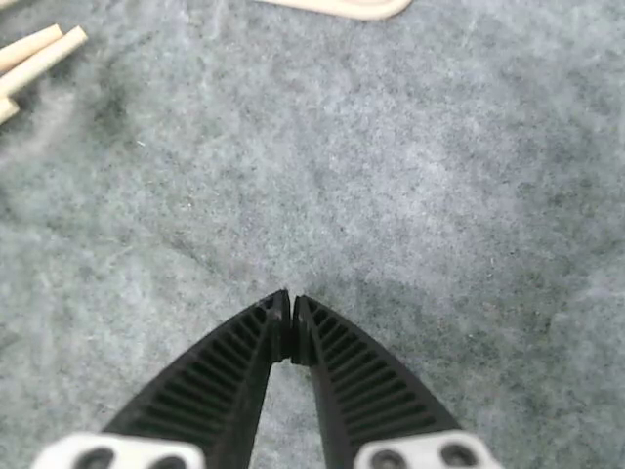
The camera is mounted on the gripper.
### Tell me which of the spot at pixel (194, 18) and the spot at pixel (316, 436) sits nearer to the lens.
The spot at pixel (316, 436)

### Tell me which of the spot at pixel (389, 433) and the spot at pixel (207, 162) sits nearer to the lens.
The spot at pixel (389, 433)

### Tell me which of the spot at pixel (104, 68) and the spot at pixel (521, 372) sits nearer to the lens.
The spot at pixel (521, 372)

### Find the depth of the spot at pixel (444, 226).
Roughly 14.4 cm

### Between the spot at pixel (316, 436) and the spot at pixel (194, 18), what's the distance?
Roughly 14.7 cm

### Now find how far the spot at pixel (389, 433) is from the spot at pixel (207, 162).
Roughly 10.5 cm

